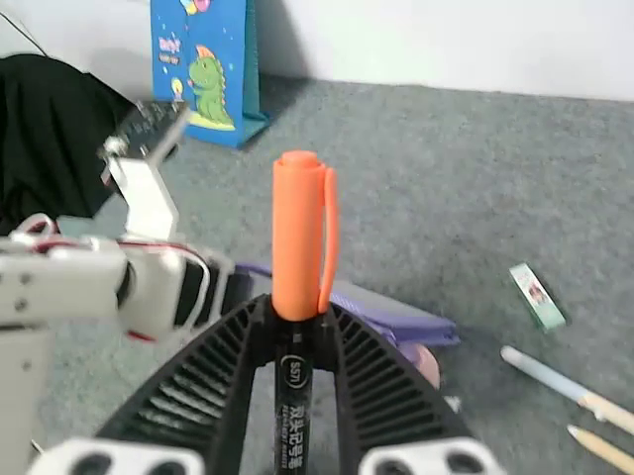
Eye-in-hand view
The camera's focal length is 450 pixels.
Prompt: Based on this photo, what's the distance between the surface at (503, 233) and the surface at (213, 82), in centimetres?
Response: about 44.4 cm

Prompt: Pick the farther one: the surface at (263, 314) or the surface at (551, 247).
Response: the surface at (551, 247)

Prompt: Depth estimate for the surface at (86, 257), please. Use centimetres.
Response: about 21.8 cm

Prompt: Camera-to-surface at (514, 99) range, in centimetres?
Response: about 52.7 cm

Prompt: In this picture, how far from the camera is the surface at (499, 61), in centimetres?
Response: about 51.4 cm

